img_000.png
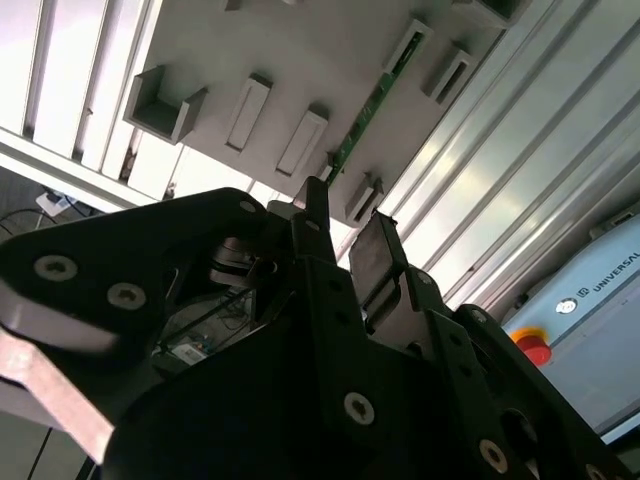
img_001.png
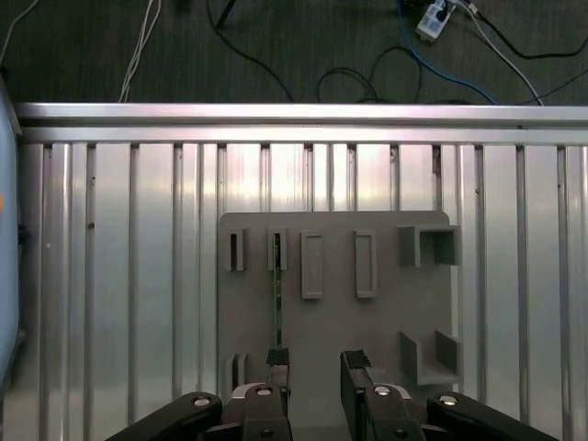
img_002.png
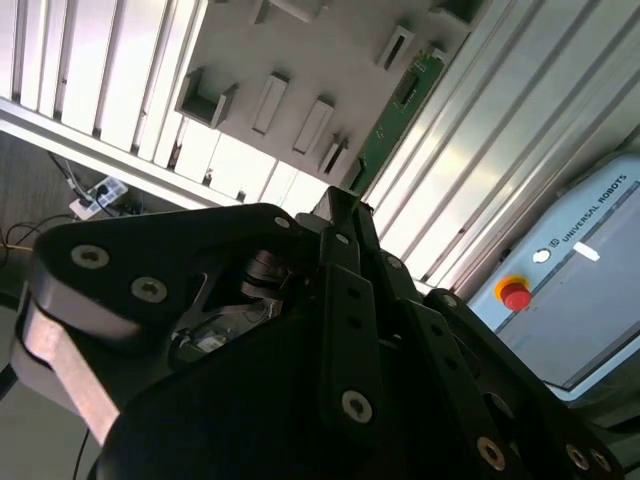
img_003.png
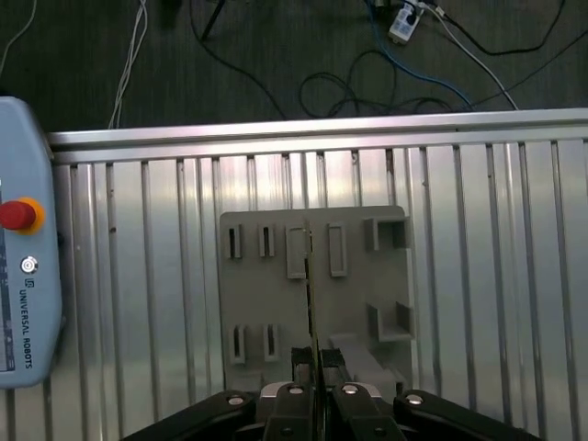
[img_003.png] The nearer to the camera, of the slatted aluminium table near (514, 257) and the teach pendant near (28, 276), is the teach pendant.
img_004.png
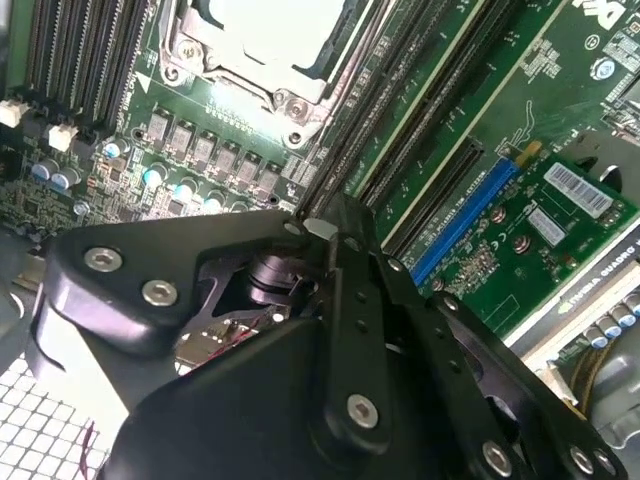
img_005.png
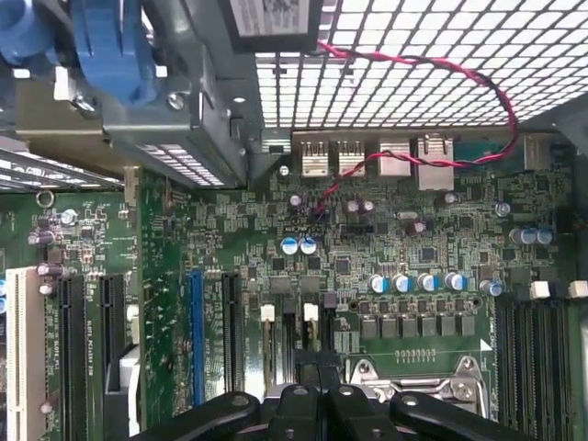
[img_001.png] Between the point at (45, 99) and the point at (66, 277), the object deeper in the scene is the point at (45, 99).
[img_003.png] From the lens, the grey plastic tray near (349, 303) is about 40.4 centimeters away.
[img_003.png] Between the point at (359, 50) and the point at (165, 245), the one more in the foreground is the point at (165, 245).
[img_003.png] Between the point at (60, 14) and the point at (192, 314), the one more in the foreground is the point at (192, 314).
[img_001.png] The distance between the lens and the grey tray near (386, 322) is 32.2 centimeters.
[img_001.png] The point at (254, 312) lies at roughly 32.1 centimeters from the camera.
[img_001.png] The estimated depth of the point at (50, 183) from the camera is 33.0 centimeters.
